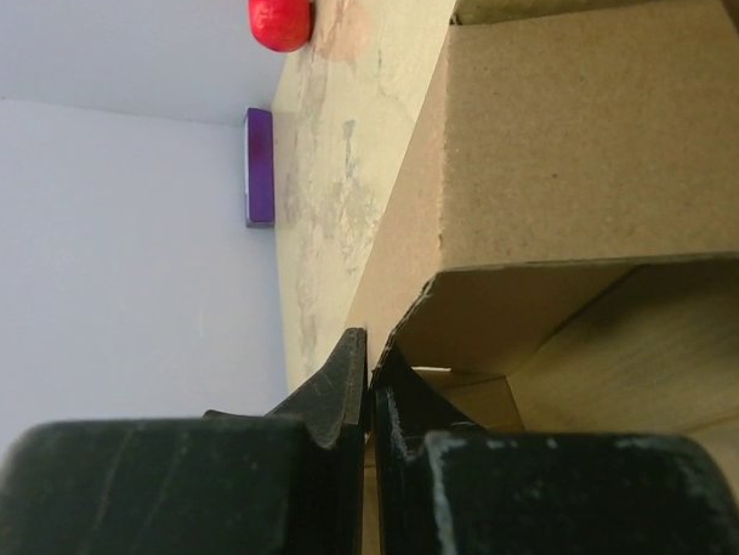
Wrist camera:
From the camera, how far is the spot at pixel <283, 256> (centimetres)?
Approx. 71.9 cm.
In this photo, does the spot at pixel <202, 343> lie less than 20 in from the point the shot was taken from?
No.
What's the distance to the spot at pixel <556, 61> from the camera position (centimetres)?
Approx. 8.2 cm.
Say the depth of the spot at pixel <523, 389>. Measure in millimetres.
Approx. 224 mm.
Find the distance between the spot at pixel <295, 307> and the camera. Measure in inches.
Approx. 25.9 in.
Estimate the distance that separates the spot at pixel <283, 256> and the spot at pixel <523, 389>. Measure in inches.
Approx. 21.3 in.
